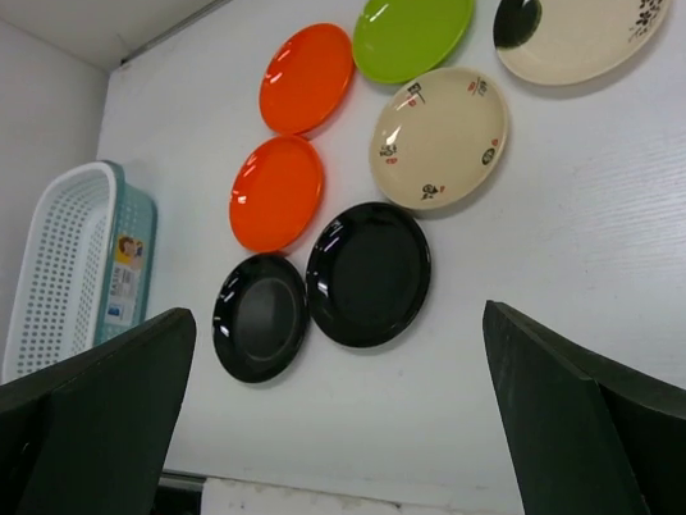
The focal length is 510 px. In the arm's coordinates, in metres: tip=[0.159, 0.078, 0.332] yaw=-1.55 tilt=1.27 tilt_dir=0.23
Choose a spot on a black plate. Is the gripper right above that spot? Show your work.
Black plate: at (369, 265)
Where the gripper would land: (576, 381)
Error right in the picture ≈ -0.181 m
Error up in the picture ≈ 0.126 m
Picture right, in the arm's axes = (cos(yaw), sin(yaw)) = (cos(-1.55), sin(-1.55)) = (0.021, -1.000)
Picture up, in the arm's axes = (-sin(yaw), cos(yaw)) = (1.000, 0.021)
Move = error right × picture right + error up × picture up = -0.181 × (0.021, -1.000) + 0.126 × (1.000, 0.021) = (0.122, 0.184) m
Goal = tip + move = (0.159, 0.078) + (0.122, 0.184) = (0.281, 0.262) m
Distance to move = √(0.122² + 0.184²) = 0.221 m
Lined up (within 0.02 m)? 0.221 ≥ 0.02, so no
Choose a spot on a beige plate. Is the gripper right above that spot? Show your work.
Beige plate: at (437, 145)
Where the gripper would land: (576, 381)
Error right in the picture ≈ -0.098 m
Error up in the picture ≈ 0.238 m
Picture right, in the arm's axes = (cos(yaw), sin(yaw)) = (cos(-1.55), sin(-1.55)) = (0.021, -1.000)
Picture up, in the arm's axes = (-sin(yaw), cos(yaw)) = (1.000, 0.021)
Move = error right × picture right + error up × picture up = -0.098 × (0.021, -1.000) + 0.238 × (1.000, 0.021) = (0.236, 0.103) m
Goal = tip + move = (0.159, 0.078) + (0.236, 0.103) = (0.395, 0.181) m
Distance to move = √(0.236² + 0.103²) = 0.257 m
Lined up (within 0.02 m)? 0.257 ≥ 0.02, so no
